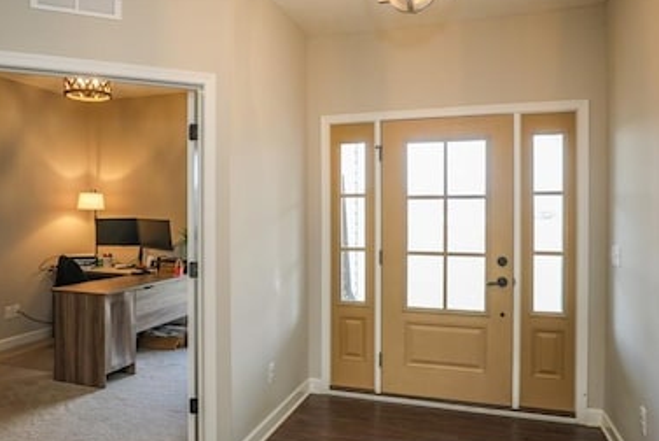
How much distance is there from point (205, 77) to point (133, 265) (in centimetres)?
377

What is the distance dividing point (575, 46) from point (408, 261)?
1.85 meters

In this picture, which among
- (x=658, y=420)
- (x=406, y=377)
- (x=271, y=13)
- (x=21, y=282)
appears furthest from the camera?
(x=21, y=282)

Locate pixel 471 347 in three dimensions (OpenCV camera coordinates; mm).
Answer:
(1011, 918, 3861)

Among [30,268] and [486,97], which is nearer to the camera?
[486,97]

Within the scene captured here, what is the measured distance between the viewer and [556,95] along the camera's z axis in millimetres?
3672

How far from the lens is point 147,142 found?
6052 millimetres

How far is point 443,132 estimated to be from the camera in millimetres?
3862

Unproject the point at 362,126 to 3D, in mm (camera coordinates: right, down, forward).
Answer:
(241, -717, 4021)

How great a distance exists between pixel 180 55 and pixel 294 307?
1.96m

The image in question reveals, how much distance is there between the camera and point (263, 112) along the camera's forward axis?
10.7ft

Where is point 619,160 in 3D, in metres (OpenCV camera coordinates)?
(1.71, -0.36, 3.23)

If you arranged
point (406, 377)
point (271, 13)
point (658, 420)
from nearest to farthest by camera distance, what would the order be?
1. point (658, 420)
2. point (271, 13)
3. point (406, 377)

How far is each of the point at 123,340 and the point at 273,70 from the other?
2.63 meters

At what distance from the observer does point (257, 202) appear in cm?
318

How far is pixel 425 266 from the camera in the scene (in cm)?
393

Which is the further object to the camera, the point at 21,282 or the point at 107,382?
the point at 21,282

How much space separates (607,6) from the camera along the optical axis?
11.6ft

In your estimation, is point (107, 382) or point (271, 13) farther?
point (107, 382)

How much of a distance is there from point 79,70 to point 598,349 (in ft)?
11.9

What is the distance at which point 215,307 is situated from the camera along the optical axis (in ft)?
9.08

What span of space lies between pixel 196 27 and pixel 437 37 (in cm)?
189

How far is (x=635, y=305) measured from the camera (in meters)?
2.92
